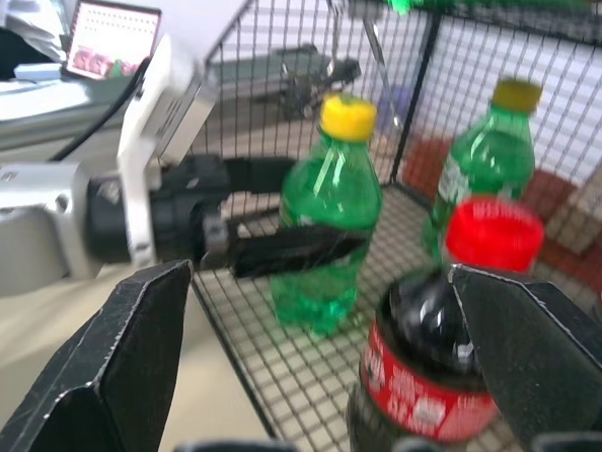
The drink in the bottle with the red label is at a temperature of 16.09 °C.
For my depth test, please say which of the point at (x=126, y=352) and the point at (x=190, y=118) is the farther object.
The point at (x=190, y=118).

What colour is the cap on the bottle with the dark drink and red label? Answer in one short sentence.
The cap is red.

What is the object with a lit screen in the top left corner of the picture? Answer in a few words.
A laptop or similar screen

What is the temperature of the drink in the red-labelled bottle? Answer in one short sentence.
The drink is at 16.09 °C.

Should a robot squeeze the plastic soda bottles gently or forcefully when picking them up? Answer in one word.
Gently

